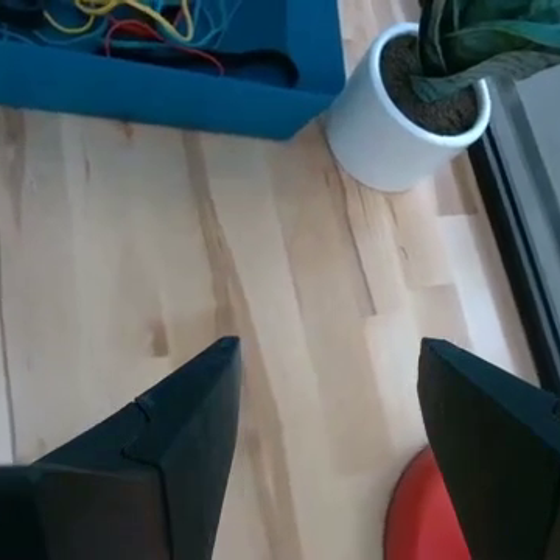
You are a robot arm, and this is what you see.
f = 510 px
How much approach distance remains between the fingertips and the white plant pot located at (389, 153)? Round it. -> Around 0.26 meters to go.
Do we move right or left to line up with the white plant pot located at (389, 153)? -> Right, that's it.
